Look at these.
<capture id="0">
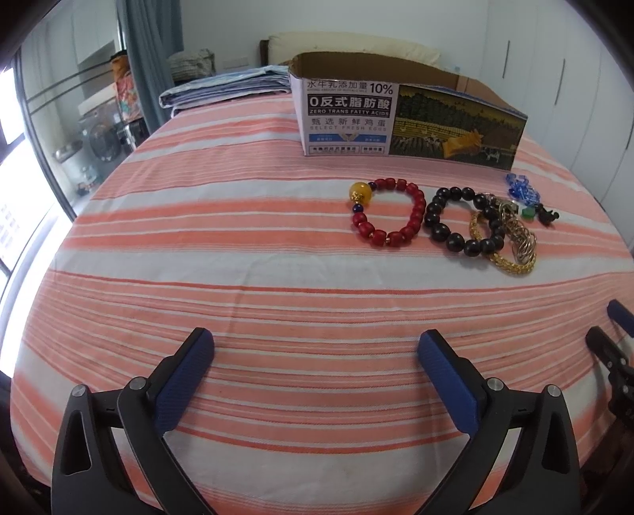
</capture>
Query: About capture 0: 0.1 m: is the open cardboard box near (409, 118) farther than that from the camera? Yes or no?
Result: yes
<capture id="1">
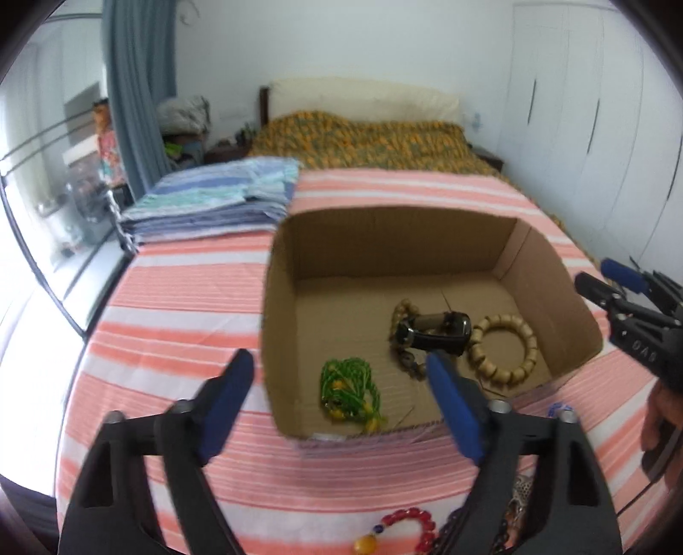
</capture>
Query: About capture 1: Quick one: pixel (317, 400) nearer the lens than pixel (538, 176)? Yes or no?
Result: yes
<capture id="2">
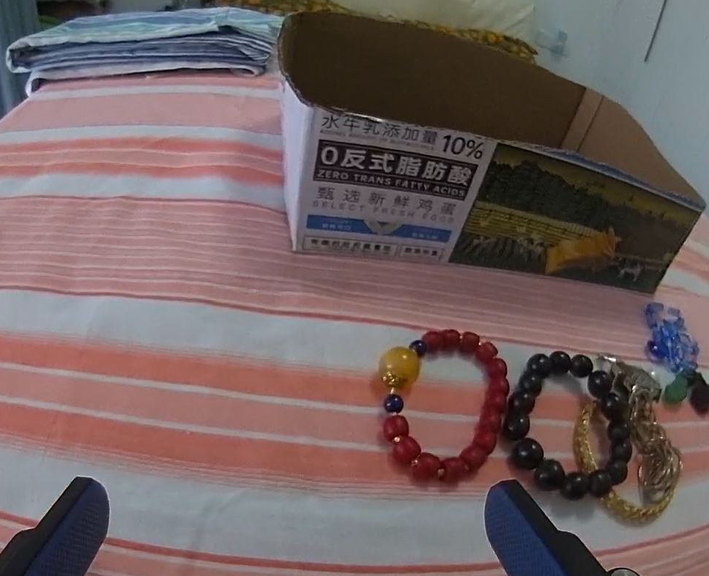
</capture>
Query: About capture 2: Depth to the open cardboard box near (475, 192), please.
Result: 0.220 m
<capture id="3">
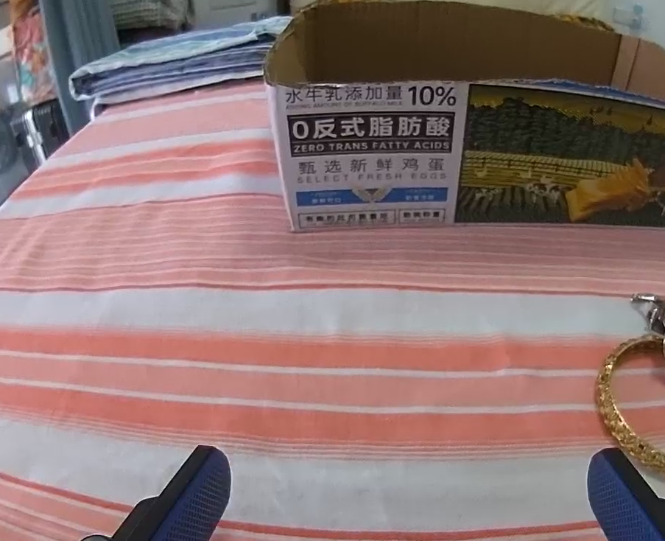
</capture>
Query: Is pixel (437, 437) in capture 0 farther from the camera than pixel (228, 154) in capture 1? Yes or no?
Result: no
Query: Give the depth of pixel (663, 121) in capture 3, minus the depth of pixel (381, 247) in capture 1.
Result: -0.099 m
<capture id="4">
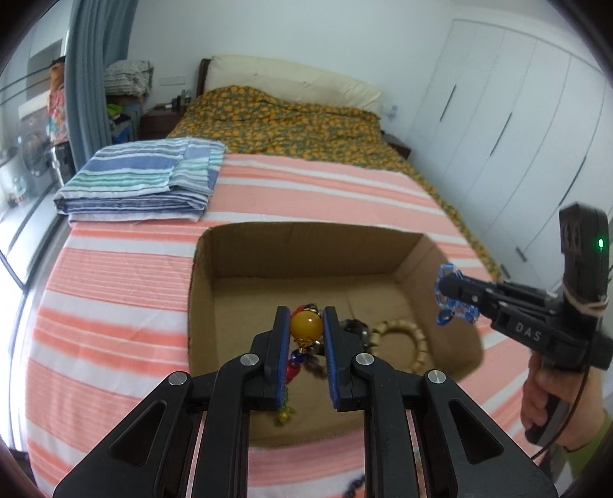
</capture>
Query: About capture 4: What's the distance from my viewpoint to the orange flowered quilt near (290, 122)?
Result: 1.663 m
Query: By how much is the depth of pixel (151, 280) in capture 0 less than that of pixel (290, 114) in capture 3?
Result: 0.067 m
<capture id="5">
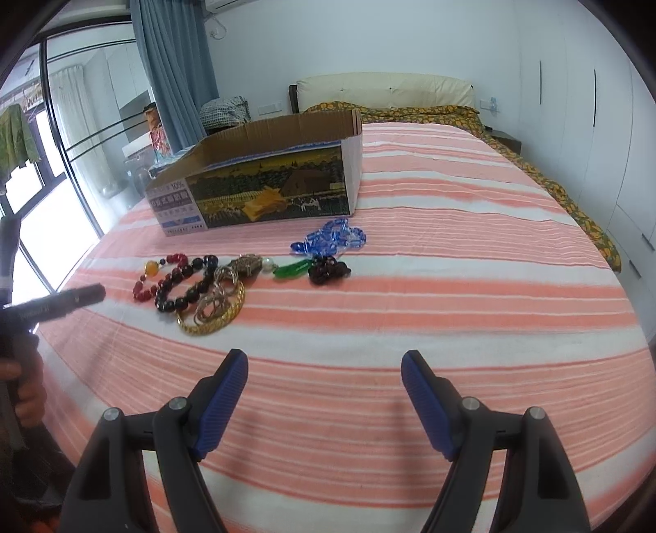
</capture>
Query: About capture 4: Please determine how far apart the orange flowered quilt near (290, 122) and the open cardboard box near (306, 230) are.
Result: 1.740 m
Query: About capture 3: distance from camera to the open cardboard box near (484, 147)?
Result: 0.205 m
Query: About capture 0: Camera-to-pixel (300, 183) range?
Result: 0.195 m
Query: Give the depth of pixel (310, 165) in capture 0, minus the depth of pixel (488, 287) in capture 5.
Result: 0.043 m
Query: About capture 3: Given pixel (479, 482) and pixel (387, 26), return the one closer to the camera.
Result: pixel (479, 482)
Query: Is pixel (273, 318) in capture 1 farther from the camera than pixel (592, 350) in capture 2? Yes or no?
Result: no
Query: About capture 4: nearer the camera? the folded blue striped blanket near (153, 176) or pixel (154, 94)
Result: the folded blue striped blanket near (153, 176)
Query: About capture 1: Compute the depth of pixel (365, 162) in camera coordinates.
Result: 1.477 m
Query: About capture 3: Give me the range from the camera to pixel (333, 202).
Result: 0.231 m
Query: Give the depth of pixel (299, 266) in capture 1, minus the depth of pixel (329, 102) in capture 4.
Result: -1.573 m
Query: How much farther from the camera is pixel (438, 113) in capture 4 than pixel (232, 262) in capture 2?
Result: 1.740 m
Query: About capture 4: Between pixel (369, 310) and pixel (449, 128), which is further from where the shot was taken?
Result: pixel (449, 128)
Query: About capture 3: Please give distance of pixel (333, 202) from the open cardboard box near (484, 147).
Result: 0.080 m
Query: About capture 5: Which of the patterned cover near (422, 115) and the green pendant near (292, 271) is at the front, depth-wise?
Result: the green pendant
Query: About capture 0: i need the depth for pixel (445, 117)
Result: 0.188 m
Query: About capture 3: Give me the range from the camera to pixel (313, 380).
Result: 0.165 m
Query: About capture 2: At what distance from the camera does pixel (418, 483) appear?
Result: 0.152 m
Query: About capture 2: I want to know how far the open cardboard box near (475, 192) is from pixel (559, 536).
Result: 0.174 m
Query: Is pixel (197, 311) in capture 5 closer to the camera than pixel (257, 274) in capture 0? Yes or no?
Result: no
